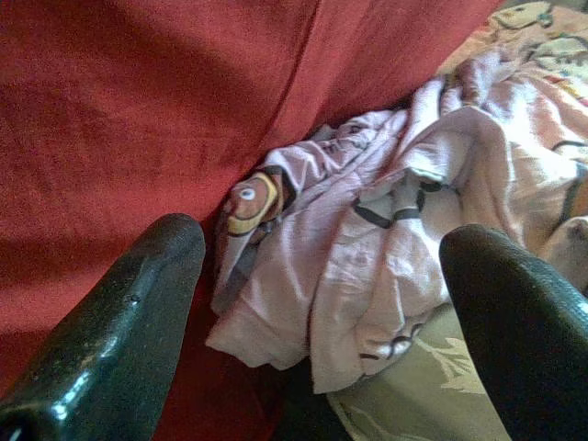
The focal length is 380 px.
Camera distance of the spot at pixel (536, 207)?
approx. 0.359 metres

Camera distance of the spot at pixel (115, 227)?
approx. 0.190 metres

Camera distance of the spot at pixel (170, 357)?
approx. 0.080 metres

Camera distance of the spot at pixel (216, 297)?
approx. 0.361 metres

Camera distance of the spot at pixel (141, 73)?
approx. 0.140 metres

Camera distance of the spot at pixel (183, 96)?
approx. 0.167 metres

